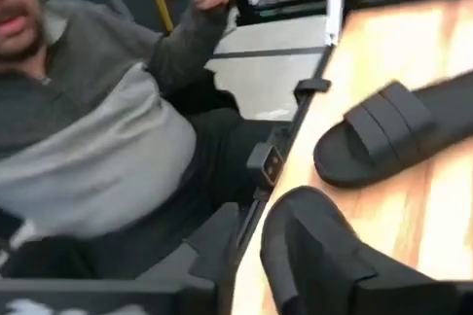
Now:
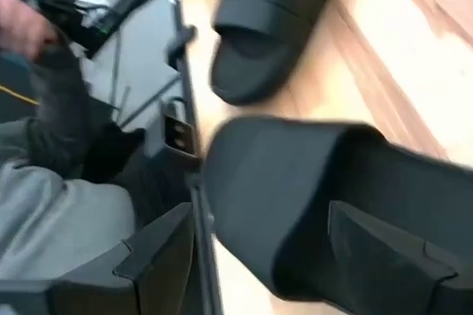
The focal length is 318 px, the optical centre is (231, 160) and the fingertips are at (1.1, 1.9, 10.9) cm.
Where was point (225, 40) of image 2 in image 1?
[343, 127]
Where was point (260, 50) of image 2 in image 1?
[361, 156]
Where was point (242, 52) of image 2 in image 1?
[350, 146]
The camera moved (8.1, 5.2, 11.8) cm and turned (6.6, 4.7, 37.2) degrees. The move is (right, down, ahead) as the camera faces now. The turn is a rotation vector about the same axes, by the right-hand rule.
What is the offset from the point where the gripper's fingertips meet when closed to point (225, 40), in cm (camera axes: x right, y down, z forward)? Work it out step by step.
Match in image 1: (343, 127)
Lens distortion: small
With the camera's turn undone = (343, 127) rotated by (-6.6, -4.7, -37.2) degrees = (285, 111)
Parallax in y = 111 - 40 = 71 px
Pixels from centre = 111 - 160 = -49 px
Depth = (focal length * move down - pixels from centre * move ahead) / parallax = (318 * 5.2 - (-49) * 11.8) / 71 = (1653.6 - (-578.2)) / 71 = 2231.8 / 71 = 31.4 cm
Right of the camera ~ -0.6 cm
Down from the camera ~ -12.0 cm
Offset = (right, down, depth) - fingertips = (-0.6, -12.0, 31.4) - (1.1, 1.9, 10.9) = (-1.7, -13.9, 20.5) cm
Between the fingers? no
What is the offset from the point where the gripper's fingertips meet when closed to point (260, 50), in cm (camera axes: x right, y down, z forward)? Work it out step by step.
Match in image 1: (361, 156)
Lens distortion: small
With the camera's turn undone = (361, 156) rotated by (-6.6, -4.7, -37.2) degrees = (316, 123)
Parallax in y = 123 - 50 = 73 px
Pixels from centre = 123 - 160 = -37 px
Depth = (focal length * move down - pixels from centre * move ahead) / parallax = (318 * 5.2 - (-37) * 11.8) / 73 = (1653.6 - (-436.6)) / 73 = 2090.2 / 73 = 28.6 cm
Right of the camera = (x - centre x) * depth / focal length = (260 - 231) * 28.6 / 318 = 2.6 cm
Down from the camera = (y - centre y) * depth / focal length = (50 - 160) * 28.6 / 318 = -9.9 cm
Offset = (right, down, depth) - fingertips = (2.6, -9.9, 28.6) - (1.1, 1.9, 10.9) = (1.5, -11.8, 17.7) cm
Between the fingers? no
